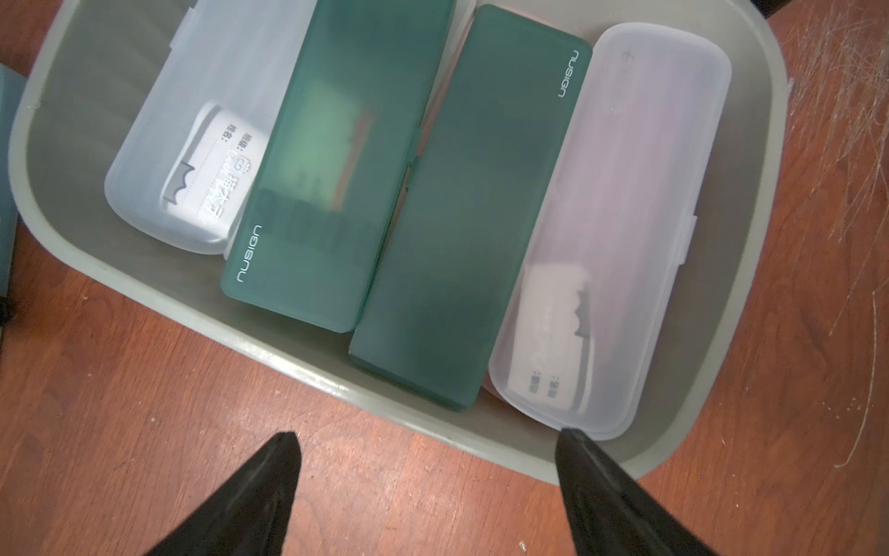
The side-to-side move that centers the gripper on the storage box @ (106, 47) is 7 in left.
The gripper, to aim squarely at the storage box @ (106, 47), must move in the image up.
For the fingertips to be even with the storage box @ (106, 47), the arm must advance 6 in.
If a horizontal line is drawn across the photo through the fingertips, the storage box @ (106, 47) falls above it.
